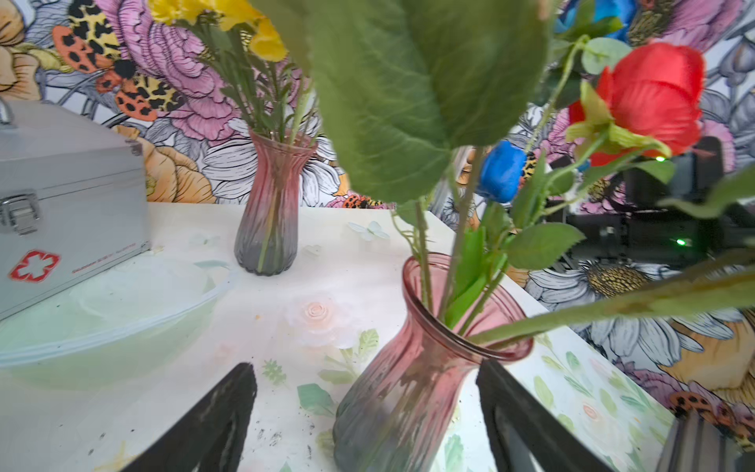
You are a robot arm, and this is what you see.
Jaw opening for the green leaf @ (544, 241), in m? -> 0.028
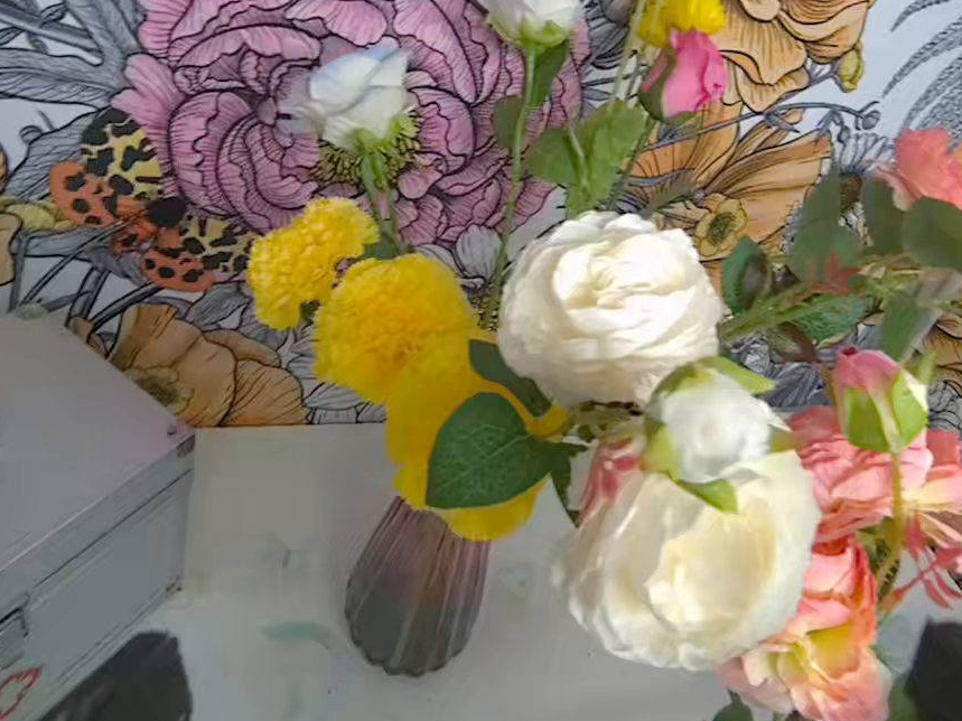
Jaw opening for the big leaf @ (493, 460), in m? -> 0.039
